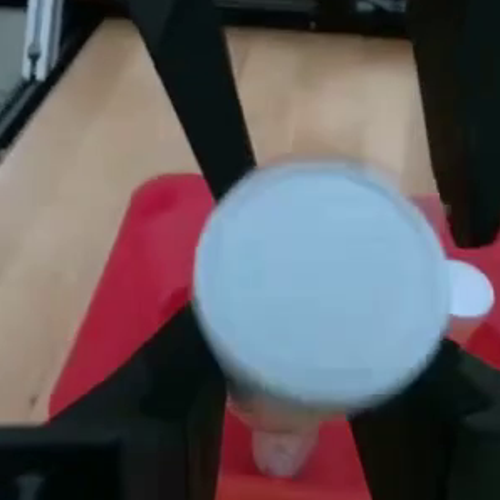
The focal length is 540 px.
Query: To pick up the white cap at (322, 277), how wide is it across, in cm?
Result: roughly 2.6 centimetres
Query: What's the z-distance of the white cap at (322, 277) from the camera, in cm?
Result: roughly 5.4 centimetres
